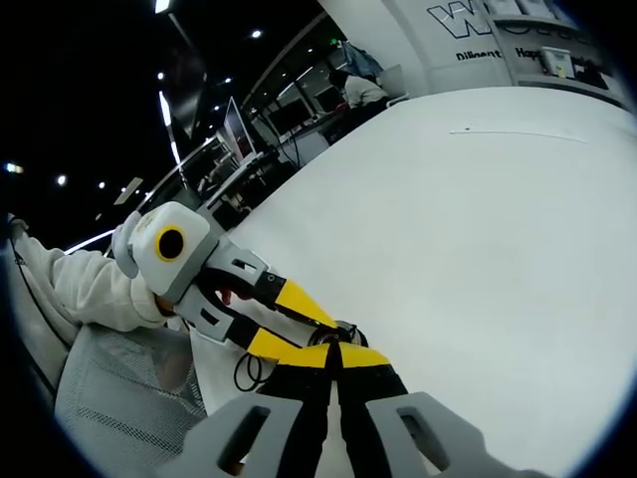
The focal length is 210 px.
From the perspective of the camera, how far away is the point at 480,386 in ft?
0.24

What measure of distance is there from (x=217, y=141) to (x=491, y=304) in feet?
17.41

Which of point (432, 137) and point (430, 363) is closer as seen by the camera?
point (430, 363)

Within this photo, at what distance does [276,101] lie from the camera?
376.0 centimetres

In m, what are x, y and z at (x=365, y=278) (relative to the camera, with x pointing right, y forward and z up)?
(0.034, 0.185, -0.030)

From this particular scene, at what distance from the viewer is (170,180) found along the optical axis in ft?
12.61

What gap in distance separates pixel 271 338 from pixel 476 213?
0.20 m

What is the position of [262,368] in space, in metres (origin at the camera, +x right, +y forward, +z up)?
(-0.061, 0.165, -0.116)

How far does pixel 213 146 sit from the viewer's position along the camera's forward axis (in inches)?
153.44

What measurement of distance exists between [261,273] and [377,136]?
0.51m

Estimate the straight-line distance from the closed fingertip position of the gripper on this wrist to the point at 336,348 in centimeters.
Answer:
1.8

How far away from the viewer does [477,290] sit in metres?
0.12

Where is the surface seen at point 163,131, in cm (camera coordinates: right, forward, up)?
(-333.5, 282.3, 228.8)

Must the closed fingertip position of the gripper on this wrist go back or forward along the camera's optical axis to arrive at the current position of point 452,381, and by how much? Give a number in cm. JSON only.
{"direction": "back", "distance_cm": 3.9}

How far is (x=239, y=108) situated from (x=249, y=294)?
681 mm

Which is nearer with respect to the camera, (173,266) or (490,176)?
(173,266)

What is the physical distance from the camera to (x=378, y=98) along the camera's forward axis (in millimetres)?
1584

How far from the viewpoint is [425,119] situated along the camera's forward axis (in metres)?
0.45

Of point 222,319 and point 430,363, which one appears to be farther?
point 222,319

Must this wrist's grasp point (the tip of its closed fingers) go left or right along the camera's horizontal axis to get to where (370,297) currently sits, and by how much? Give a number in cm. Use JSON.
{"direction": "right", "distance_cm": 3.1}

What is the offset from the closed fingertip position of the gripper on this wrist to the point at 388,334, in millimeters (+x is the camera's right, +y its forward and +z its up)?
(38, 9, -1)

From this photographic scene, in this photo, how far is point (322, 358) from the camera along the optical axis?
8.5cm

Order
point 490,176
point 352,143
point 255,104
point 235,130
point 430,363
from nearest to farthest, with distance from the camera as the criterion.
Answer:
point 430,363 → point 490,176 → point 352,143 → point 235,130 → point 255,104

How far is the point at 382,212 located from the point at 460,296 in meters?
0.14

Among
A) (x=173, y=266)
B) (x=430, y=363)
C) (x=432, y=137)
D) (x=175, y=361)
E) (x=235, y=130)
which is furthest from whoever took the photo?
(x=235, y=130)

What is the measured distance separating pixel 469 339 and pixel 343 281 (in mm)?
124

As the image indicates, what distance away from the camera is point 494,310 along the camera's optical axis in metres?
0.10
